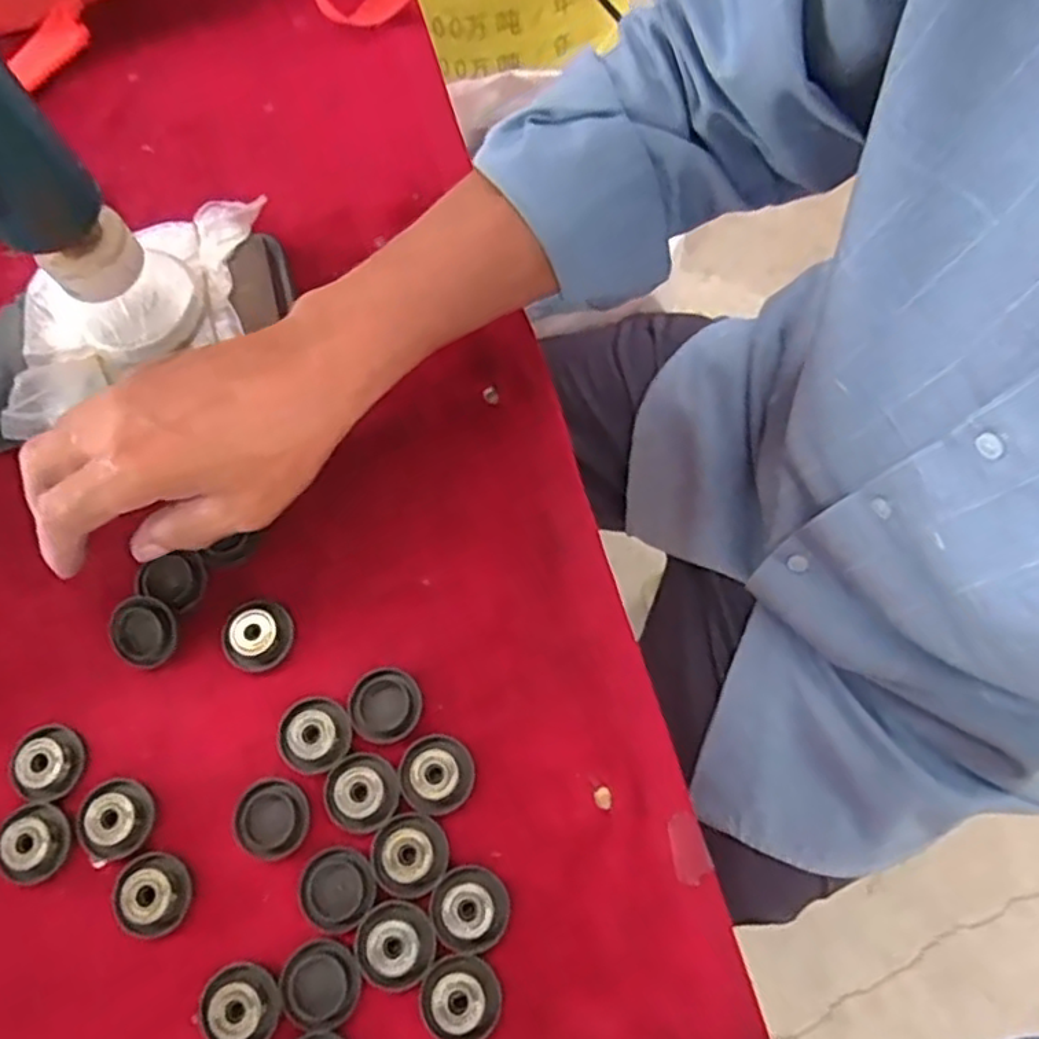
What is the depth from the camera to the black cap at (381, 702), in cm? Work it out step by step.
Opposite edges: (385, 668), (385, 745)
Actual span across the line of sight ≈ 3.5 cm
Span in the image = 745 - 668 = 77 px
Focal length ≈ 780 px
Depth = focal length × actual span / span in the image = 780 × 3.5 / 77 = 35.5 cm
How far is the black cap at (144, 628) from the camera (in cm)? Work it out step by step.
Opposite edges: (144, 596), (144, 669)
Actual span across the line of sight ≈ 3.4 cm
Span in the image = 669 - 596 = 73 px
Depth = focal length × actual span / span in the image = 780 × 3.4 / 73 = 36.3 cm
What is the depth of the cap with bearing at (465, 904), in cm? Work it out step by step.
Opposite edges: (470, 866), (470, 953)
Actual span across the line of sight ≈ 3.7 cm
Span in the image = 953 - 866 = 87 px
Depth = focal length × actual span / span in the image = 780 × 3.7 / 87 = 33.2 cm
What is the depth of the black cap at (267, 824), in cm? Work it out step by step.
Opposite edges: (272, 778), (272, 861)
Actual span across the line of sight ≈ 3.7 cm
Span in the image = 861 - 778 = 83 px
Depth = focal length × actual span / span in the image = 780 × 3.7 / 83 = 34.8 cm
